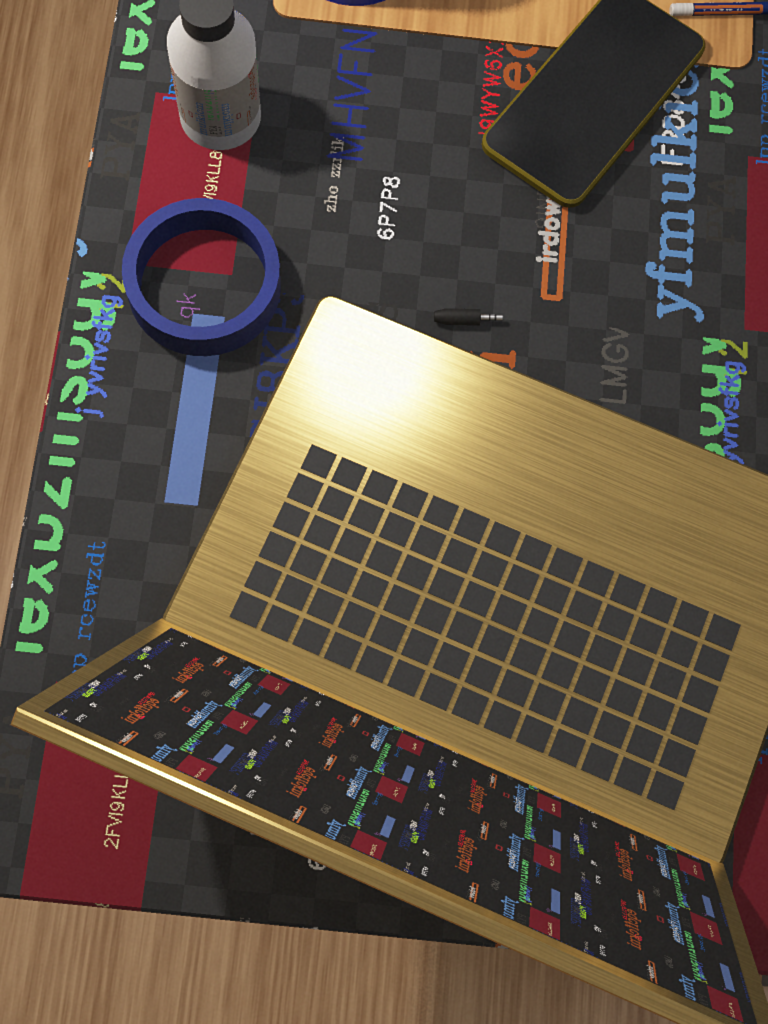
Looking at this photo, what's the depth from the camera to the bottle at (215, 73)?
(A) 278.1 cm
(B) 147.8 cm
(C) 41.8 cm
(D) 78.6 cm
D
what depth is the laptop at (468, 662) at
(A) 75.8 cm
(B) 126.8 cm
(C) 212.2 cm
A
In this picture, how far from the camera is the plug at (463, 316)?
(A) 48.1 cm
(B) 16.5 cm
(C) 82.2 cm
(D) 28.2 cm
C
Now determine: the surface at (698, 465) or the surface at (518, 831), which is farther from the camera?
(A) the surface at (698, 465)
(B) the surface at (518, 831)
A
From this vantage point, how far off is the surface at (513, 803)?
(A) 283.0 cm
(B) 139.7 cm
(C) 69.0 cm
C
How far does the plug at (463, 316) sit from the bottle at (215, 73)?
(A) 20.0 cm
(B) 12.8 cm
A
